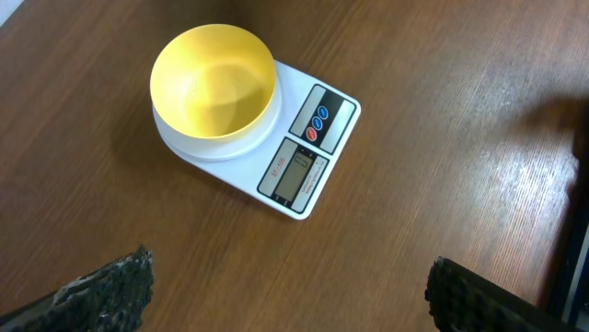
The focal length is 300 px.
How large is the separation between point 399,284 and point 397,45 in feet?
0.94

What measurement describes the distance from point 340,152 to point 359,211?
0.07 metres

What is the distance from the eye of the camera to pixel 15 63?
386mm

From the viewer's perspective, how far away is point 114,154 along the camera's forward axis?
35.3 centimetres

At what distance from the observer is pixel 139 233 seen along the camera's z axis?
12.97 inches

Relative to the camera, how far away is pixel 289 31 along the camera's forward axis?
0.39 meters

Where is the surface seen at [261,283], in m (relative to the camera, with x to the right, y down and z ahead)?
(-0.035, 0.123, 0.314)

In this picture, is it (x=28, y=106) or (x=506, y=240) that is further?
(x=28, y=106)

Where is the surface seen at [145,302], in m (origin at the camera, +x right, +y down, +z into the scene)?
(-0.047, 0.042, 0.093)

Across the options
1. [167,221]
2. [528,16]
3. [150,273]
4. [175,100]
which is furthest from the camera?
[528,16]

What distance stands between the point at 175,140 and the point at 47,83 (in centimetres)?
21.7

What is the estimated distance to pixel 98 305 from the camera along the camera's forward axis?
0.07 meters

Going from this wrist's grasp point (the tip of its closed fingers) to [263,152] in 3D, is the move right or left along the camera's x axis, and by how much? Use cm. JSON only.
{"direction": "left", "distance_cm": 3.3}

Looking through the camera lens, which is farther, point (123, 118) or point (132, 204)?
point (123, 118)

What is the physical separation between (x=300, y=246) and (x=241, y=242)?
0.06 meters

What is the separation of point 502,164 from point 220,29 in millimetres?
344

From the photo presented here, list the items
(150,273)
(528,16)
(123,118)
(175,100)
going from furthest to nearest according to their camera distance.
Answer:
(528,16), (123,118), (175,100), (150,273)

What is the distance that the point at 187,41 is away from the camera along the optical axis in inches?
11.68

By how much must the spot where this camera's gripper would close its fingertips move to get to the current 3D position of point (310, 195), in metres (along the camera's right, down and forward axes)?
(0.017, -0.002, 0.225)

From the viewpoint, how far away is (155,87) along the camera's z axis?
27.9 centimetres

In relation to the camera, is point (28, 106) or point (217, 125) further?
point (28, 106)

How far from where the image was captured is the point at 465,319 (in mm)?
81

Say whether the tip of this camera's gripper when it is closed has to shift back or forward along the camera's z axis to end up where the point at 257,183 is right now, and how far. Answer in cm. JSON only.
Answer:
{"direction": "forward", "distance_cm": 22.3}

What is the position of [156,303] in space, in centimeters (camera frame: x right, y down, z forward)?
(-14.5, 14.4, 31.1)

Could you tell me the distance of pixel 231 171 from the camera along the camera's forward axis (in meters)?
0.32

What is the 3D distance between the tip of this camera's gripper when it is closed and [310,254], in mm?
234

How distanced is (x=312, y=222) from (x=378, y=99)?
16.9 centimetres
